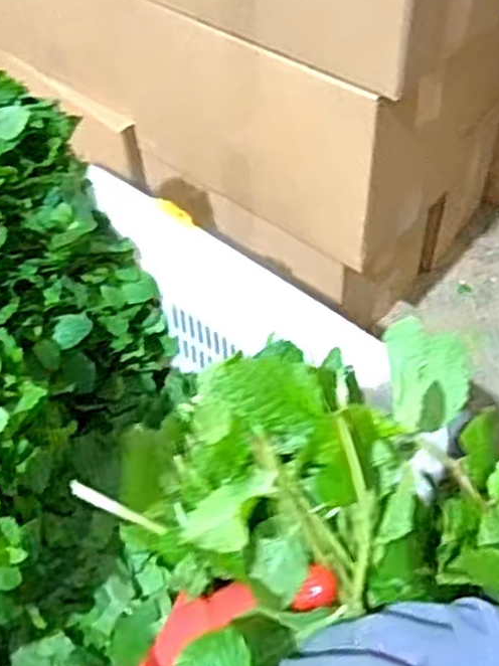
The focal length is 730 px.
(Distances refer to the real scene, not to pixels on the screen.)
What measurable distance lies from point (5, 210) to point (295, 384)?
0.410 m

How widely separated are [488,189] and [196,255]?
720 mm

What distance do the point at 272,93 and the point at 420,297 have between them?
51.6 cm

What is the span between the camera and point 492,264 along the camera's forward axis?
1.131 meters

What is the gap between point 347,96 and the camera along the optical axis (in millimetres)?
636

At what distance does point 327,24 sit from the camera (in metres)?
0.600

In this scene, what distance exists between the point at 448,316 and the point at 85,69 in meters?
0.619

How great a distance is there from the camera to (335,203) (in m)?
0.753

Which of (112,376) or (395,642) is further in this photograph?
(112,376)

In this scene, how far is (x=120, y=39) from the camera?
841 millimetres

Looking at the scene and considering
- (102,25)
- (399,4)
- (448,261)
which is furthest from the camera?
(448,261)

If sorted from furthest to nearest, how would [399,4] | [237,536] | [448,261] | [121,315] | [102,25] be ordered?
[448,261] → [102,25] → [121,315] → [399,4] → [237,536]

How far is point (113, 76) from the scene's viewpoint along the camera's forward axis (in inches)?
35.81

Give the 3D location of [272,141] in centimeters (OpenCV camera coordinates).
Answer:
(2.3, -20.2, 75.5)

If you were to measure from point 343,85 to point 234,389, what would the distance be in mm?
417

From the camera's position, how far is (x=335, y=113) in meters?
0.660

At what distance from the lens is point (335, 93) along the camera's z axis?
2.114 feet

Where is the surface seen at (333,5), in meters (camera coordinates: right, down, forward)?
(0.070, -0.276, 0.583)

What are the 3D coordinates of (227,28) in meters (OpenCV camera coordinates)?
(-0.023, -0.297, 0.685)

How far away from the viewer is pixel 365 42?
584 millimetres

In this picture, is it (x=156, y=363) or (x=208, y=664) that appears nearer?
(x=208, y=664)

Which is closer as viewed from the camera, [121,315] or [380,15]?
[380,15]

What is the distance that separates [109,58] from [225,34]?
25.9 cm
